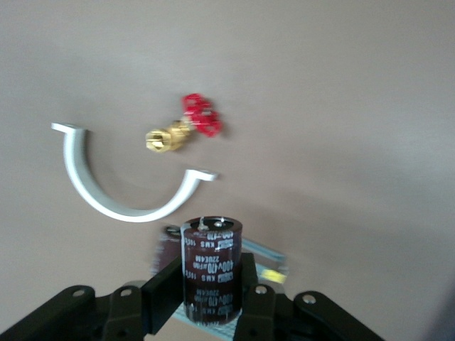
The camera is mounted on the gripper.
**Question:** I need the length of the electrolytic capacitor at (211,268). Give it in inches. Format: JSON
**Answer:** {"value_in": 2.0}

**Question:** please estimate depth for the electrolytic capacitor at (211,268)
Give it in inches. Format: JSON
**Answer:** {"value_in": 4.9}

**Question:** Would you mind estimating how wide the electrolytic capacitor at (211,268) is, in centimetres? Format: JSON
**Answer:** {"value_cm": 2.8}

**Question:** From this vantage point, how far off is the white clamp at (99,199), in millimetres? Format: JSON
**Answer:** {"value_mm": 342}

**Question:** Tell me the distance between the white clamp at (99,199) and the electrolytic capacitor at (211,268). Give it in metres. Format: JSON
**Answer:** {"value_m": 0.266}

